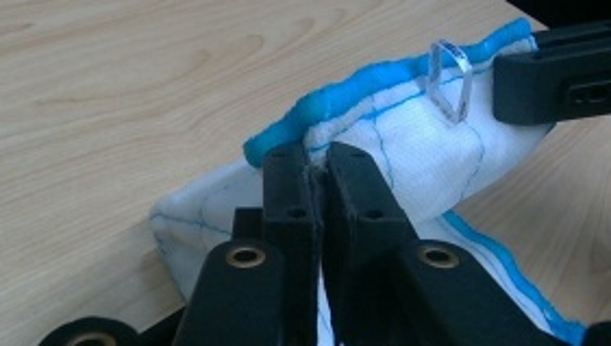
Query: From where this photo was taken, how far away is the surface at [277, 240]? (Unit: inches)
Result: 3.0 in
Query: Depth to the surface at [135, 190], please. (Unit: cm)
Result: 19.4 cm
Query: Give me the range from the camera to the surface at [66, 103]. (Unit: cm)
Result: 21.3 cm
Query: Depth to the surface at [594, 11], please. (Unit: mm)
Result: 522 mm
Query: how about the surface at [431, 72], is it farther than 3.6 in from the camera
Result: yes
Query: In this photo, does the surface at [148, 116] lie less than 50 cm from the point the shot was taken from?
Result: yes
